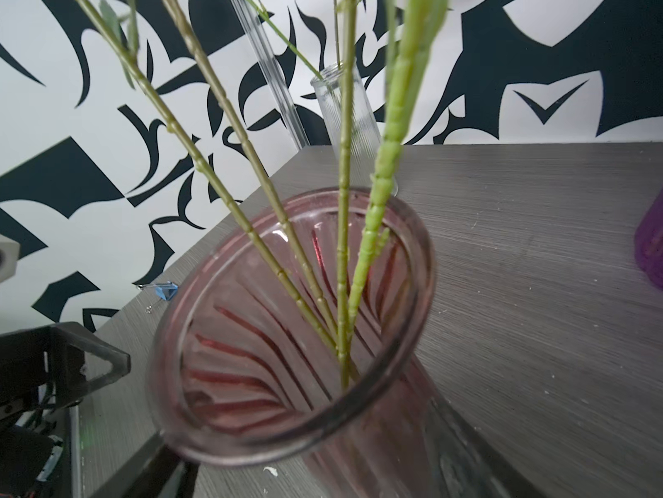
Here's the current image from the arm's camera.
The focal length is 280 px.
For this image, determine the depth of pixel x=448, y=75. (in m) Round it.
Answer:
0.48 m.
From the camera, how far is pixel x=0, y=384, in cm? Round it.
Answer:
20 cm.
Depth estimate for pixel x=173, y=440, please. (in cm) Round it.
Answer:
7 cm.
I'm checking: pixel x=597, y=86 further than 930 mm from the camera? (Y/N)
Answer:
N.
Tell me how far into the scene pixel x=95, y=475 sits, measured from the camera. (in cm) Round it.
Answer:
31 cm.
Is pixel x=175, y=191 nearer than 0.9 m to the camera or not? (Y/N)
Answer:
Y.
